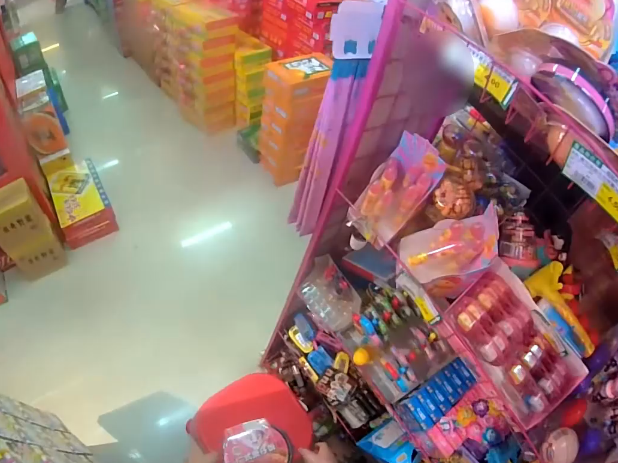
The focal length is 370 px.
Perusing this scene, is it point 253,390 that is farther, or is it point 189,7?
point 189,7

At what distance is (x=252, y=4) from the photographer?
1933 millimetres

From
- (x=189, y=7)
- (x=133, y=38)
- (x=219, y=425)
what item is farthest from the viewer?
(x=133, y=38)

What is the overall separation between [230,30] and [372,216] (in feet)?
4.957

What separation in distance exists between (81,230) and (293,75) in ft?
3.868

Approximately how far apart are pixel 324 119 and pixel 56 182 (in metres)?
1.580

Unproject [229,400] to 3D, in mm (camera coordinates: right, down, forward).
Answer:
(-188, 430, 850)

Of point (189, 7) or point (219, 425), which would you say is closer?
point (219, 425)

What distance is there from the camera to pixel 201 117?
201.4 centimetres

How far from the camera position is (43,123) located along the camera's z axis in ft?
4.394

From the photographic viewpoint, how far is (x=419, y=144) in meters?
0.502

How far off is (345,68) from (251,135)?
1545mm

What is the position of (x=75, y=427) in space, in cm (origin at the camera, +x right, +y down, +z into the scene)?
(-125.1, 109.8, 152.5)

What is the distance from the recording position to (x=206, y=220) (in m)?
2.219

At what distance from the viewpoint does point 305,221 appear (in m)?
0.676

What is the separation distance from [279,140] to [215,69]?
0.559 meters

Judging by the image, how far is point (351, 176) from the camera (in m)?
0.616

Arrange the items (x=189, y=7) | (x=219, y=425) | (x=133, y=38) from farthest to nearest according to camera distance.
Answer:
(x=133, y=38)
(x=189, y=7)
(x=219, y=425)

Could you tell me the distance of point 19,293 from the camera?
1356 millimetres

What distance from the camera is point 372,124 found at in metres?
0.532

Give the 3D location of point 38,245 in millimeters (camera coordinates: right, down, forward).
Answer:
(-1138, 41, 1260)

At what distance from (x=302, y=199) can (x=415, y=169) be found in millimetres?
207
